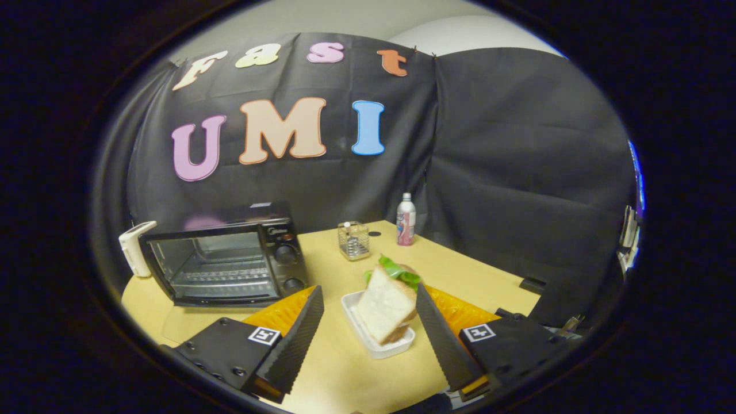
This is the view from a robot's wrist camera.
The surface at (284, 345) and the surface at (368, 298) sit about 0.240 metres from each other.
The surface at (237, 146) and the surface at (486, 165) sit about 1.113 metres from each other.
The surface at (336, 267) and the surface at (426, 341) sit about 0.337 metres from each other.
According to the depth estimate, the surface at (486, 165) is 0.761 metres from the camera.
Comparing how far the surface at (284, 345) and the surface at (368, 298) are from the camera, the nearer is the surface at (284, 345).
